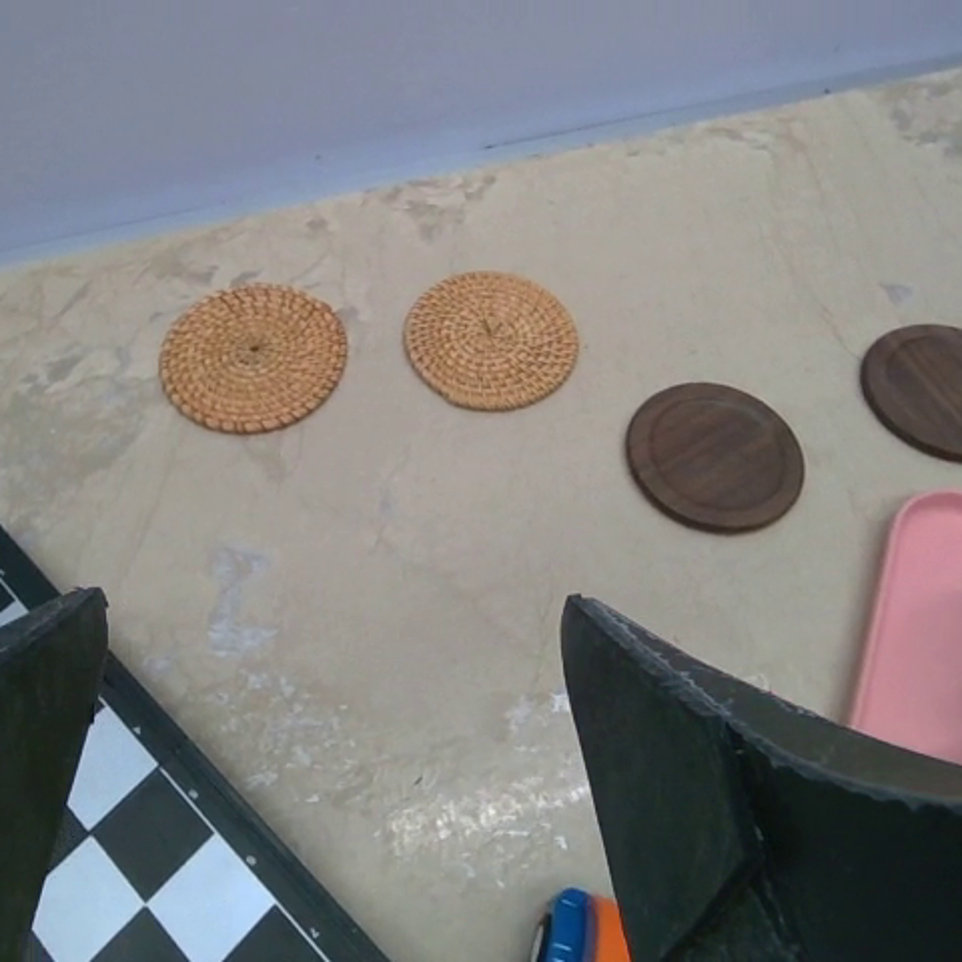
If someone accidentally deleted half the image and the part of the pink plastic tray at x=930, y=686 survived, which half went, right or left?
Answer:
left
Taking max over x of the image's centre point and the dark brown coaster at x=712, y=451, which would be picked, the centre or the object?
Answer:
the object
